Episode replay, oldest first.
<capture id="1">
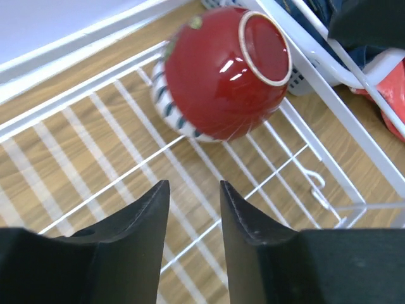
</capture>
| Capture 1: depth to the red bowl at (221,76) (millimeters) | 176 |
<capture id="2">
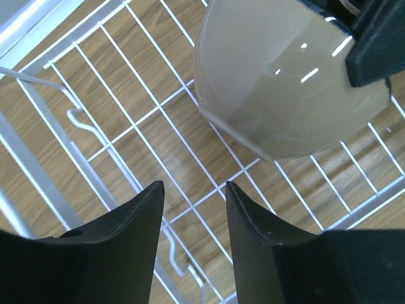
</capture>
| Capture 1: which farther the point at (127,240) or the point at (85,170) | point at (85,170) |
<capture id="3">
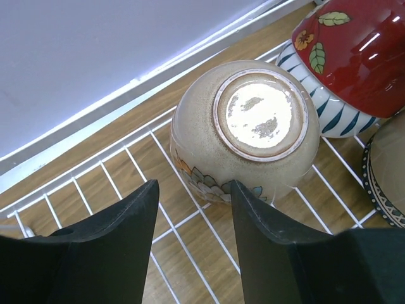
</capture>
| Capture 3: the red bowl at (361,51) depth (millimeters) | 171 |
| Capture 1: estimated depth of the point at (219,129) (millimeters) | 207 |
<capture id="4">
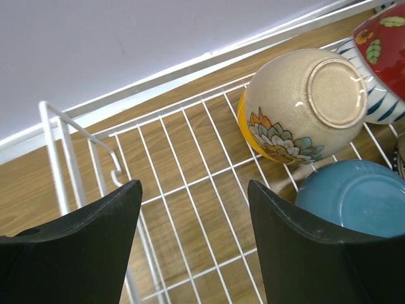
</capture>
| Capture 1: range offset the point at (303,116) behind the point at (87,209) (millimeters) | 83 |
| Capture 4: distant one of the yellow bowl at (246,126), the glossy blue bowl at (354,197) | yellow bowl |
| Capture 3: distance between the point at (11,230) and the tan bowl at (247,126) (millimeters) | 254 |
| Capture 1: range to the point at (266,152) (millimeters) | 304 |
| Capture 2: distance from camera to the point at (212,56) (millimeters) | 116 |
